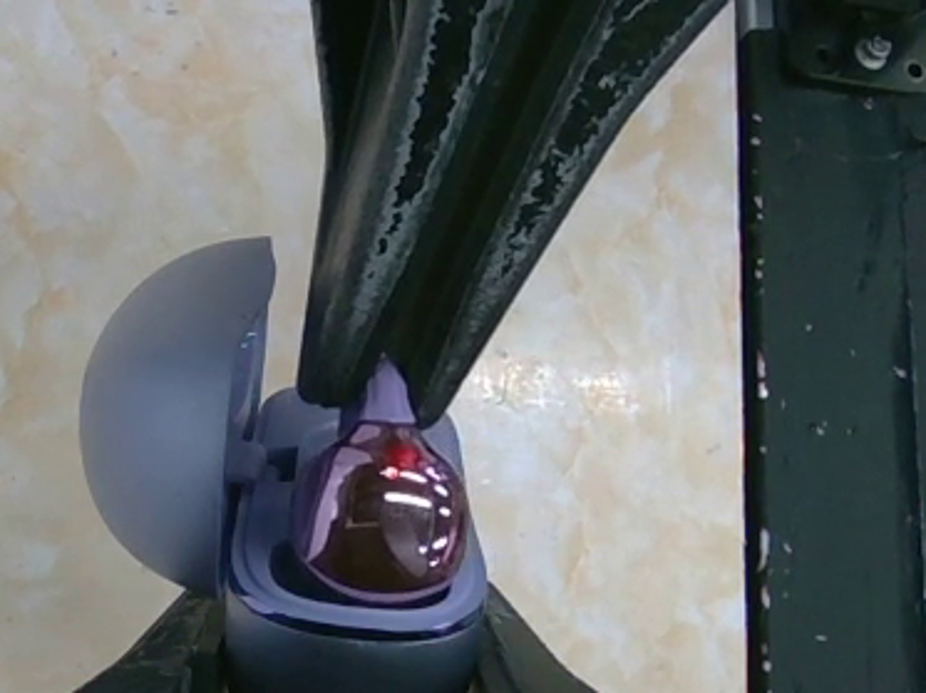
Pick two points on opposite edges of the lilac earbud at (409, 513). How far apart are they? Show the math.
Actual size ≈ 1.7 cm
Edges: (324, 452), (463, 552)
Apparent size = √((463 - 324)² + (552 - 452)²) = 171 px
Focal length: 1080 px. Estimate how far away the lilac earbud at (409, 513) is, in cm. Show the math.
Depth = focal length × actual size / apparent size = 1080 × 1.7 / 171 = 10.7 cm
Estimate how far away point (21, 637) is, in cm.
33.4
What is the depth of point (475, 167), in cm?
9.4
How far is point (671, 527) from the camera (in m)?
0.382
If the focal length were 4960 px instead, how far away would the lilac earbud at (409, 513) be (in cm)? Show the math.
Depth = focal length × actual size / apparent size = 4960 × 1.7 / 171 = 49.3 cm
